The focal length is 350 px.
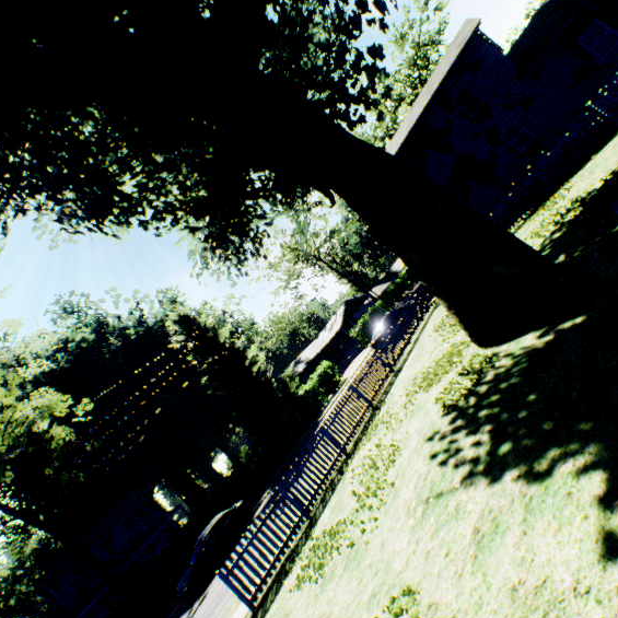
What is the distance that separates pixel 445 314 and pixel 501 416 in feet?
33.3

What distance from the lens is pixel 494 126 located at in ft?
64.7

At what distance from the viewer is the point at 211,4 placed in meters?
12.1

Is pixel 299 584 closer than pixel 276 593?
Yes

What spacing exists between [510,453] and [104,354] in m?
50.9

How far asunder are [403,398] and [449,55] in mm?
21944

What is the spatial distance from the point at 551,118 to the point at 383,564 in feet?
74.3

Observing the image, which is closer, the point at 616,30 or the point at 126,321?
the point at 616,30

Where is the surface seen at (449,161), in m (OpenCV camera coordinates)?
(8.94, -9.43, 21.77)

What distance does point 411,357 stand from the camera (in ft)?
49.3

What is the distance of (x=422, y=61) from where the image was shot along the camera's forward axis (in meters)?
37.8

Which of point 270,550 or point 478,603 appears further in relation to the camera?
point 270,550

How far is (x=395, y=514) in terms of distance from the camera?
242 inches

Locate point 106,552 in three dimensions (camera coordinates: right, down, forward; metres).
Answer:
(-19.80, 23.89, 35.70)

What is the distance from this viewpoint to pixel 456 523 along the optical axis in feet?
15.0

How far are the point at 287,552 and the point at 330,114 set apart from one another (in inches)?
624

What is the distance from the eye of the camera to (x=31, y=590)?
67330mm

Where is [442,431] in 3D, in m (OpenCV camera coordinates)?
(2.65, 2.42, 6.94)

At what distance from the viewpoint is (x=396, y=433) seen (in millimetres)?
9302

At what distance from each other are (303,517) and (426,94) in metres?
24.4

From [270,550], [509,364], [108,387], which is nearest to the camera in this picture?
[509,364]

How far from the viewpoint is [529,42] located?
61.4ft

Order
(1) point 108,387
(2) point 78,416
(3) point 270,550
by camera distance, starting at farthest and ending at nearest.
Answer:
1. (1) point 108,387
2. (2) point 78,416
3. (3) point 270,550
